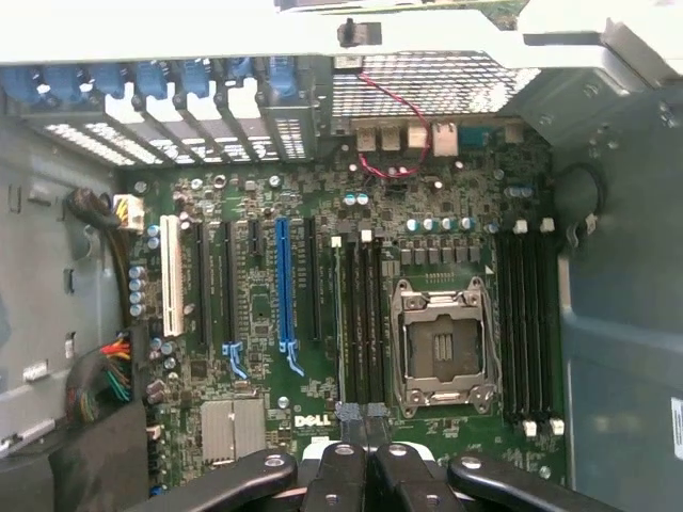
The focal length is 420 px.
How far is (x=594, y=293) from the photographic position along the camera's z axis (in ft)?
0.939

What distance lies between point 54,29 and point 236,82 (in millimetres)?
76

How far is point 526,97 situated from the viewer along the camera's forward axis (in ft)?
0.839

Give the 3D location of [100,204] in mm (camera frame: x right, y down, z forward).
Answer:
(-158, -37, 275)

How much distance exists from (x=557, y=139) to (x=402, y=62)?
0.124 meters

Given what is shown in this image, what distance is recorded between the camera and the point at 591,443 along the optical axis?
11.50 inches

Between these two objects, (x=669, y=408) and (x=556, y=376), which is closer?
(x=669, y=408)

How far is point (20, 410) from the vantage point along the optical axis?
21.0cm

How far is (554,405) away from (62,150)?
383 mm

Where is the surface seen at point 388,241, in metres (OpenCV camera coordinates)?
(0.037, -0.015, 0.322)

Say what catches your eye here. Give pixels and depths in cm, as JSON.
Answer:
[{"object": "empty processor socket", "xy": [442, 347], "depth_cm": 31.8}, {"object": "motherboard", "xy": [320, 321], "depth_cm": 31.3}]

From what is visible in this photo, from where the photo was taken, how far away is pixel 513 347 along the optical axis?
321mm

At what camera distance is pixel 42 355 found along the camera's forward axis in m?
0.228

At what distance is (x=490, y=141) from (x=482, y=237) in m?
0.075

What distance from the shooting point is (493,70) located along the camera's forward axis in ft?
0.737

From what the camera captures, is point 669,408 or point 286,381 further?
point 286,381

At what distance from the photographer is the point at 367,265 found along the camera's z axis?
31.7 cm

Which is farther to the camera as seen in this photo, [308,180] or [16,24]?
[308,180]
